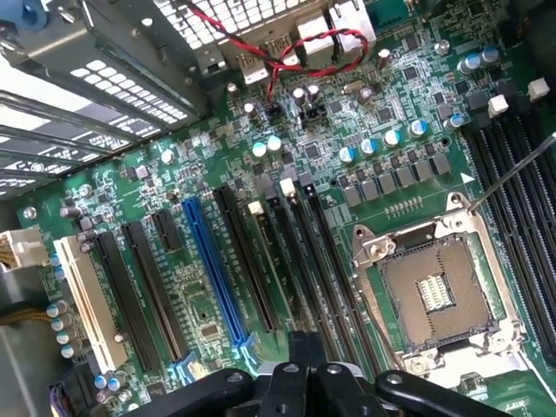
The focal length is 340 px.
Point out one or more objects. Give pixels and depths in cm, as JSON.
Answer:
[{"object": "motherboard", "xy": [208, 301], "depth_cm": 21.3}]

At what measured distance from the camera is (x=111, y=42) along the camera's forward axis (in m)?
0.11

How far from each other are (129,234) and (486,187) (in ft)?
0.68

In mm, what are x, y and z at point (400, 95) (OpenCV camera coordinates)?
(71, -67, 194)

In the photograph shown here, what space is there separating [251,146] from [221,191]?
0.108ft

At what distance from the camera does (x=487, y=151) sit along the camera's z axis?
18.9cm

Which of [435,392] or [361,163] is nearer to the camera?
[435,392]

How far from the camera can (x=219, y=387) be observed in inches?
3.45

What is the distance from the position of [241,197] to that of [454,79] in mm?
139

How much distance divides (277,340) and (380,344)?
61 mm

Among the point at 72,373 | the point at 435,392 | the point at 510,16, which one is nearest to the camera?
the point at 435,392

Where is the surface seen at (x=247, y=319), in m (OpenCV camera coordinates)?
(-0.019, 0.066, 0.211)

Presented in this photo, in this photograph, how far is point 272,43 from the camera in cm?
18.4

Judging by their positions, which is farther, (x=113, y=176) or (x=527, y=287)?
(x=113, y=176)

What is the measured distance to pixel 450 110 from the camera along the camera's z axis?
189 mm

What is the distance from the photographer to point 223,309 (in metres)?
0.20

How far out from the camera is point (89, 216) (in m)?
0.22

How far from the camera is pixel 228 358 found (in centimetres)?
21.3
